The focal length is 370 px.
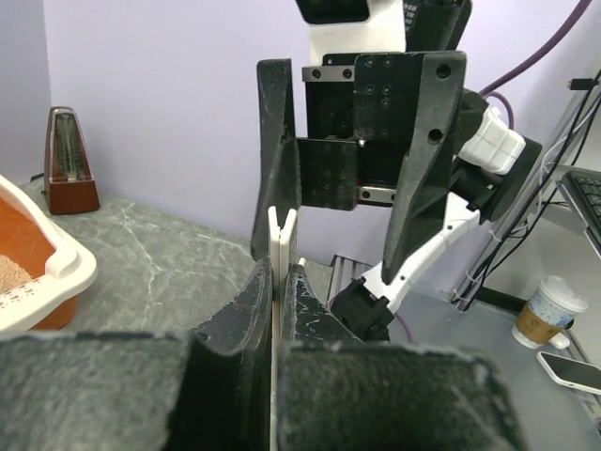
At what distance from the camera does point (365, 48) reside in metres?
0.218

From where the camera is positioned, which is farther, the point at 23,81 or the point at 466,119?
the point at 23,81

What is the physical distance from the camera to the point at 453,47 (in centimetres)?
28.7

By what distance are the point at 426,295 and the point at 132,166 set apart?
73.9 centimetres

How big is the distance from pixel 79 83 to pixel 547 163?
91.5 cm

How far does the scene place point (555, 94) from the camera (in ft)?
2.069

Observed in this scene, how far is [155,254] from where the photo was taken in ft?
2.372

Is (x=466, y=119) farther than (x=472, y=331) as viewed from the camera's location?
No

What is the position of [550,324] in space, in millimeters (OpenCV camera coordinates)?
(500, 192, 722)

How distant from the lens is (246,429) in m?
0.066

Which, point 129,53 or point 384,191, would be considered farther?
point 129,53

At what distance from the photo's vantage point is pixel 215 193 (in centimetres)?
84.5

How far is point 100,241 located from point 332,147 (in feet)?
2.065

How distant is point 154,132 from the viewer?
2.632 feet

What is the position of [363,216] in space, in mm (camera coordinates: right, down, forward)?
(143, -25, 815)

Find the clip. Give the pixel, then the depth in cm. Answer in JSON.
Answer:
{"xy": [283, 243], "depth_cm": 13.4}

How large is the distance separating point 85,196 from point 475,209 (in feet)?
2.419

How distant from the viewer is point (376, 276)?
54.9 centimetres
